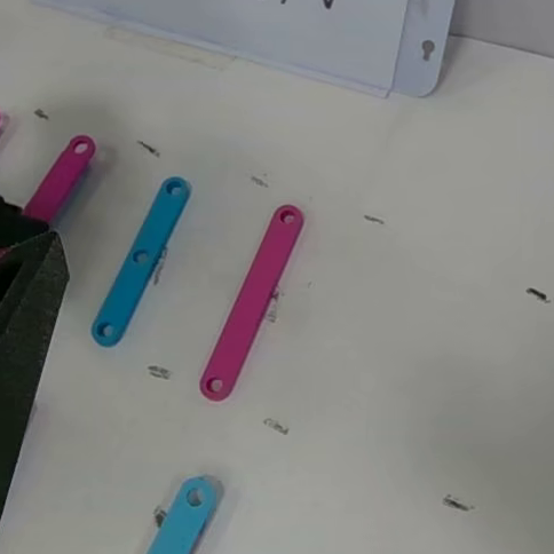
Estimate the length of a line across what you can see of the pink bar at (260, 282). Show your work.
Physical span ≈ 12.9 cm
Edges: (210, 398), (293, 206)
Apparent span = sqrt((293 - 210)^2 + (398 - 206)^2) = 209 px
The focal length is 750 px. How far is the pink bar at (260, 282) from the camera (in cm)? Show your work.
Depth = focal length * physical span / apparent span = 750 * 12.9 / 209 = 46.3 cm
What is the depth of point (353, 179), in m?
0.474
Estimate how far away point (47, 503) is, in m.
0.413
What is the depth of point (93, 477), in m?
0.416
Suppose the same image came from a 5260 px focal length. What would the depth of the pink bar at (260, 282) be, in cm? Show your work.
Depth = focal length * physical span / apparent span = 5260 * 12.9 / 209 = 324.7 cm
